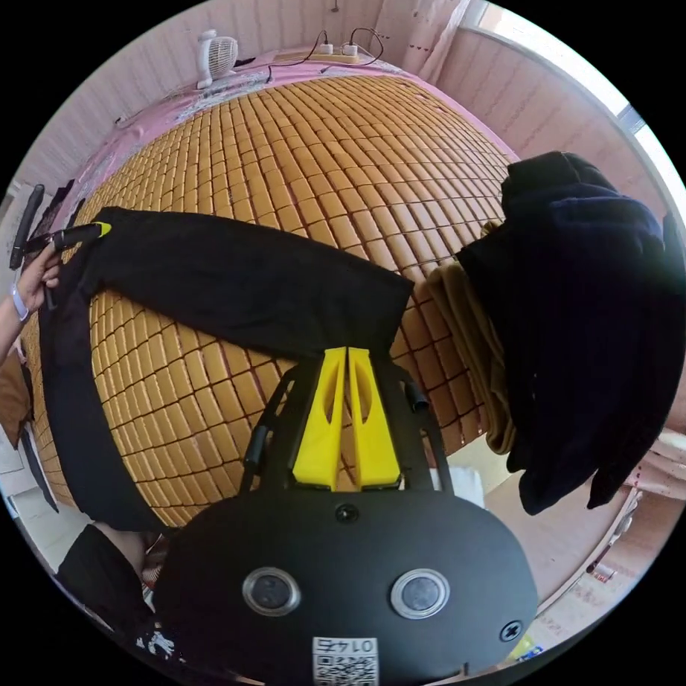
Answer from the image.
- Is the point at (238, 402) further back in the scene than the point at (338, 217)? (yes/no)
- no
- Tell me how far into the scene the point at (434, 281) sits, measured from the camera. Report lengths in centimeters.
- 18 cm
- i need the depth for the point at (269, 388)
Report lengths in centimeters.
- 18 cm
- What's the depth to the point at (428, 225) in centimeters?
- 20 cm
